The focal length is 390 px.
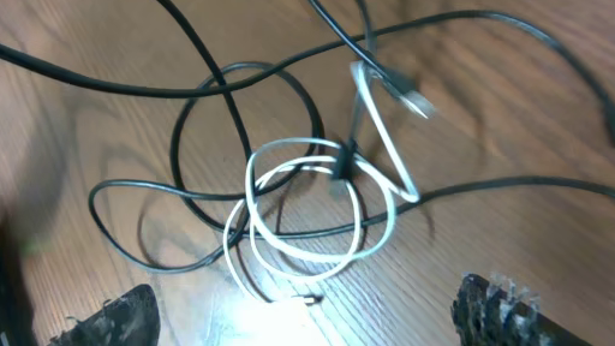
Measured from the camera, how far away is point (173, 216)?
32.3cm

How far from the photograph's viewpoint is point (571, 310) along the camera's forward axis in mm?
205

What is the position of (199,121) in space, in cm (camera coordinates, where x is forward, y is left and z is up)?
(33.8, 9.4, 4.4)

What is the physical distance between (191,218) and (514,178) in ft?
0.770

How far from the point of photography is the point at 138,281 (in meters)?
0.321

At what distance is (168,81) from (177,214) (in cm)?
13.1

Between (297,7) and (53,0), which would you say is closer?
(297,7)

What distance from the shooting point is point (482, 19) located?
0.864 ft

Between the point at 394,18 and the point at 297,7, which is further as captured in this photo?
the point at 297,7

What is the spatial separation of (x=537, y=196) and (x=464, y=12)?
0.133m

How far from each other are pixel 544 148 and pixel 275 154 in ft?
0.581

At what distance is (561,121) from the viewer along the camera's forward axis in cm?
23.0

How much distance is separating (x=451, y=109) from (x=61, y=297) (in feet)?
1.216

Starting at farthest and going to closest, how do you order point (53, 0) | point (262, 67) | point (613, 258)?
point (53, 0) → point (262, 67) → point (613, 258)

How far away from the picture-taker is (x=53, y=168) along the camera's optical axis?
40.2 centimetres

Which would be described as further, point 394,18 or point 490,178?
point 394,18

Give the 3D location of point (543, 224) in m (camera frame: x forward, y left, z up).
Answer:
(0.220, -0.132, -0.029)

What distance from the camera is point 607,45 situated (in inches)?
9.09

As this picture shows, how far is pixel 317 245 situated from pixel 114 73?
290 mm

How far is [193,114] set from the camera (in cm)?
34.2

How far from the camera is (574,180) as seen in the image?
219 millimetres

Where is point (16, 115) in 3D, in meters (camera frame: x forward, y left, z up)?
(0.453, 0.349, 0.068)

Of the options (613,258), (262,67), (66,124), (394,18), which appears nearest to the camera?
(613,258)
